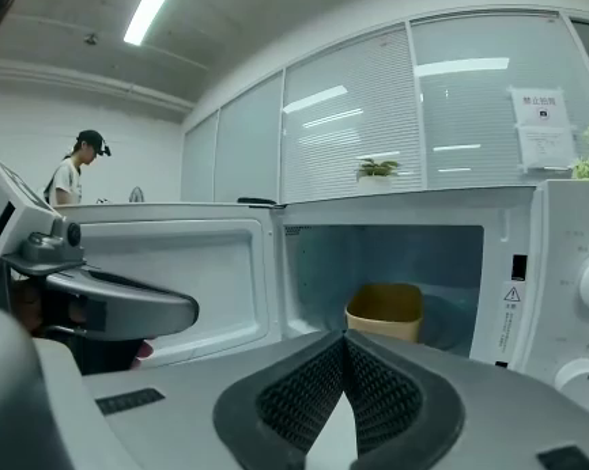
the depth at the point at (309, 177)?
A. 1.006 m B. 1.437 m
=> B. 1.437 m
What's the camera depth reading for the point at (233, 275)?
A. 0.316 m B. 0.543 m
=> A. 0.316 m
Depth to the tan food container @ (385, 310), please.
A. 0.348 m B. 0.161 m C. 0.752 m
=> A. 0.348 m
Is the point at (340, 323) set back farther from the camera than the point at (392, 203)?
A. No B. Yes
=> B. Yes
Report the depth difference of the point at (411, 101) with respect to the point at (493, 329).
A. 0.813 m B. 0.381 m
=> A. 0.813 m
